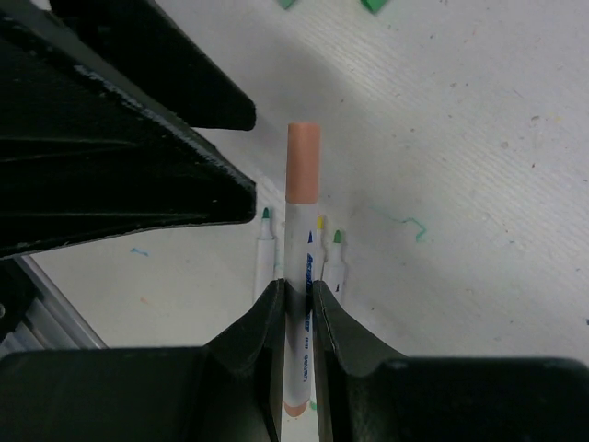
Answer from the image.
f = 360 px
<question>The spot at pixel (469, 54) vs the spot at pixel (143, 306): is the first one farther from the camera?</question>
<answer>No</answer>
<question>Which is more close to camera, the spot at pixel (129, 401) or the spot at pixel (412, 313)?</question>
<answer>The spot at pixel (129, 401)</answer>
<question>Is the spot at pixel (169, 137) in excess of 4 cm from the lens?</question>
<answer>Yes</answer>
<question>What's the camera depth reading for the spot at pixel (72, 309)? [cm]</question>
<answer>Around 29.3 cm</answer>
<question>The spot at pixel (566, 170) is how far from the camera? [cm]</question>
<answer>Around 18.1 cm</answer>
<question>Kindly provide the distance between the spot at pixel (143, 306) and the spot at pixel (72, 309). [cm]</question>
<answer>Around 7.3 cm</answer>
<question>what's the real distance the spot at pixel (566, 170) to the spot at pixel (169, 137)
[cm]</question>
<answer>Around 19.0 cm</answer>
